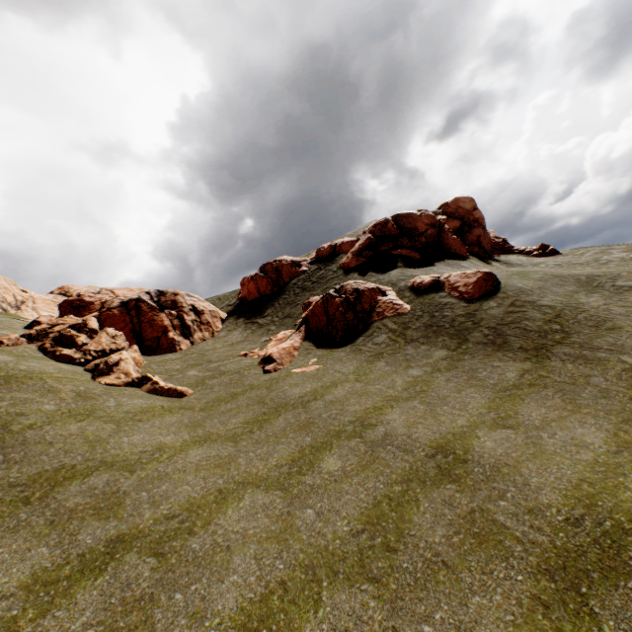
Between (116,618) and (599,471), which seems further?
(599,471)

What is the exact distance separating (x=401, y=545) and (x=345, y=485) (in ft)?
6.80

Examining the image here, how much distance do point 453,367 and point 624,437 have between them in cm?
586

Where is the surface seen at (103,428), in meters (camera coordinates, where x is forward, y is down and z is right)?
(11.34, 4.02, -7.63)

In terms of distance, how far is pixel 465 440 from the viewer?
8922 mm

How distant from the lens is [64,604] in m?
5.89

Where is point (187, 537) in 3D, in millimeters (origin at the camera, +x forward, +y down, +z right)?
(7102, 4982, -2896)

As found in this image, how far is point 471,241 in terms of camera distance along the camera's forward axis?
35.1 m

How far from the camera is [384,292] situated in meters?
21.3

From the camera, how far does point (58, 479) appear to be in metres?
8.78

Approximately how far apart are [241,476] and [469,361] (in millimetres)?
10361

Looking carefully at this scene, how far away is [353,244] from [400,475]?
24698 millimetres

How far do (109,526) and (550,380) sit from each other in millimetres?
14131

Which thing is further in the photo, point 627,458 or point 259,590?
point 627,458

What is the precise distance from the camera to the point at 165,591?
19.7ft

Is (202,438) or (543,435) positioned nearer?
(543,435)

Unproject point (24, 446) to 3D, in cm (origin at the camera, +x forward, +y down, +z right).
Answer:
(968, 401, -894)

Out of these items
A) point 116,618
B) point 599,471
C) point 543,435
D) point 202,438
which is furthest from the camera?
point 202,438

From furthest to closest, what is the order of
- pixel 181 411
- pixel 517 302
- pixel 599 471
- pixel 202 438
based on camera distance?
pixel 517 302 > pixel 181 411 > pixel 202 438 > pixel 599 471

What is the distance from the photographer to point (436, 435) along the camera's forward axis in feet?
30.7

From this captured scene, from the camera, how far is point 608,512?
6078mm

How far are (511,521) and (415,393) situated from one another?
602 centimetres

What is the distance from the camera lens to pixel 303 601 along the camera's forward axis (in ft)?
18.6
